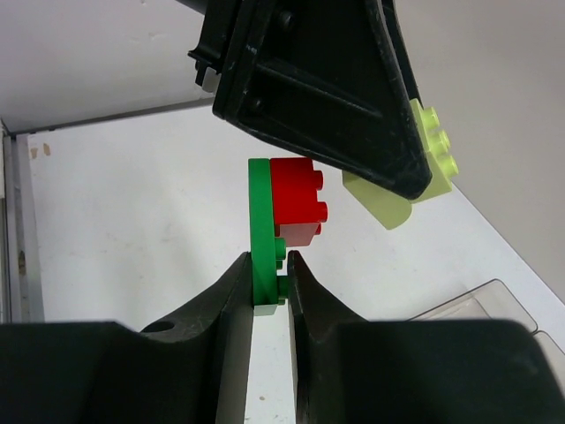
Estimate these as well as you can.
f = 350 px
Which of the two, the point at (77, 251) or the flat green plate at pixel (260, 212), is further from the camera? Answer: In terms of distance to the camera, between the point at (77, 251) and the flat green plate at pixel (260, 212) the larger belongs to the point at (77, 251).
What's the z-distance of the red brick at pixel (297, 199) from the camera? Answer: From the lens, the red brick at pixel (297, 199) is about 14.9cm away.
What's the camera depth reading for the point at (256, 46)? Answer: From the look of it, the point at (256, 46) is 11.5cm from the camera.
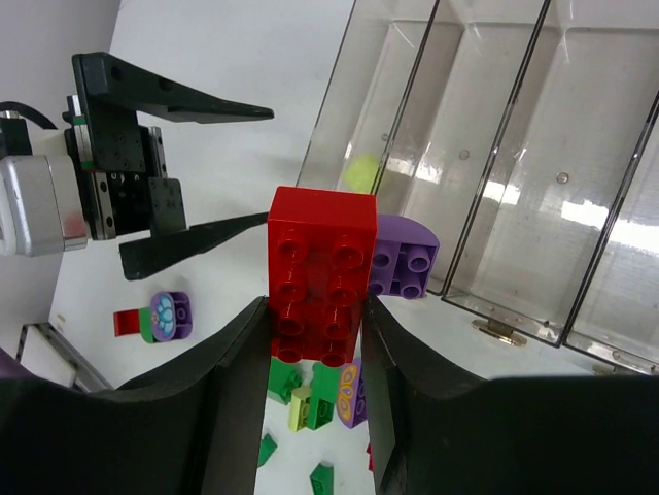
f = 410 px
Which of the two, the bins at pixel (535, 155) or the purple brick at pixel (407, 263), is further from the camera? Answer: In terms of distance to the camera, between the bins at pixel (535, 155) and the purple brick at pixel (407, 263) the larger belongs to the bins.
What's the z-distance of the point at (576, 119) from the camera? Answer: From the lens, the point at (576, 119) is about 30.3cm away.
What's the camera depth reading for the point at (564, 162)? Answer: From the look of it, the point at (564, 162) is 30.5cm from the camera.
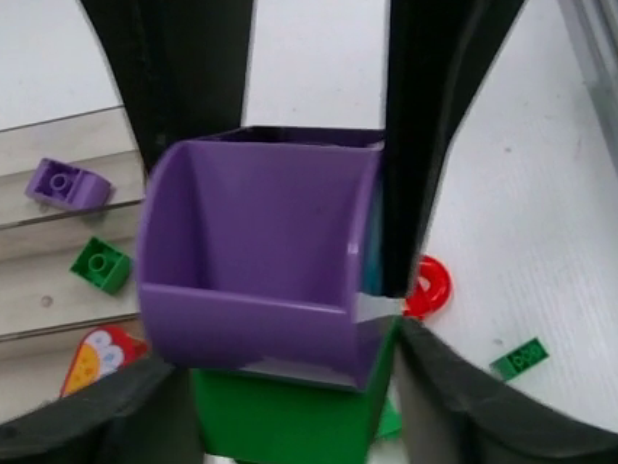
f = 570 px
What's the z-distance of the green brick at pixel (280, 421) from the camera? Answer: From the lens, the green brick at pixel (280, 421) is about 9.9cm away.
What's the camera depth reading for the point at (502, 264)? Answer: From the look of it, the point at (502, 264) is 40.6cm from the camera.
